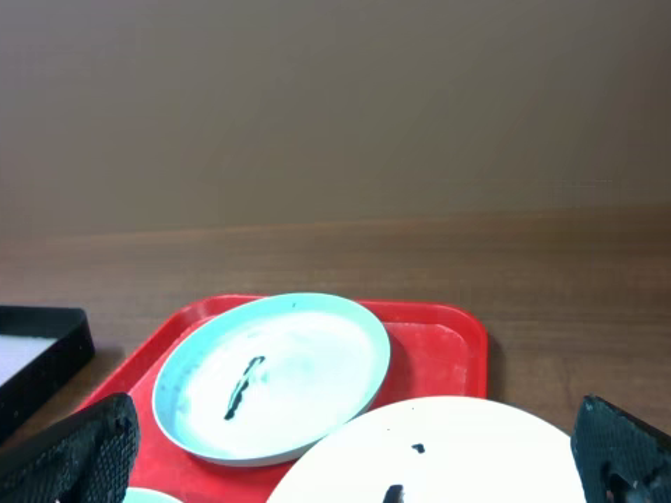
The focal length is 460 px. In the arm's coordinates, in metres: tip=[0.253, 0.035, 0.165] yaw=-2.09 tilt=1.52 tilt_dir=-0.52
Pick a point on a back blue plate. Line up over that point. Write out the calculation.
Back blue plate: pixel (271, 376)
Spot straight below the gripper: below the picture
Offset right in the picture ≈ -0.093 m
Offset up in the picture ≈ 0.215 m
Picture right, in the arm's axes = (cos(yaw), sin(yaw)) = (cos(-2.09), sin(-2.09)) = (-0.496, -0.868)
Picture up, in the arm's axes = (-sin(yaw), cos(yaw)) = (0.868, -0.496)
Move = offset right × picture right + offset up × picture up = -0.093 × (-0.496, -0.868) + 0.215 × (0.868, -0.496) = (0.233, -0.026) m
Goal = tip + move = (0.253, 0.035) + (0.233, -0.026) = (0.486, 0.009) m
Distance to move = √(0.233² + (-0.026)²) = 0.234 m
Lined up to begin with (within 0.02 m)? 0.234 ≥ 0.02, so no
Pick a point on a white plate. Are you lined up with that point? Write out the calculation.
White plate: pixel (450, 454)
Spot straight below the gripper: below the picture
Offset right in the picture ≈ 0.036 m
Offset up in the picture ≈ 0.117 m
Picture right, in the arm's axes = (cos(yaw), sin(yaw)) = (cos(-2.09), sin(-2.09)) = (-0.496, -0.868)
Picture up, in the arm's axes = (-sin(yaw), cos(yaw)) = (0.868, -0.496)
Move = offset right × picture right + offset up × picture up = 0.036 × (-0.496, -0.868) + 0.117 × (0.868, -0.496) = (0.084, -0.089) m
Goal = tip + move = (0.253, 0.035) + (0.084, -0.089) = (0.337, -0.054) m
Distance to move = √(0.084² + (-0.089)²) = 0.122 m
Lined up (within 0.02 m)? 0.122 ≥ 0.02, so no
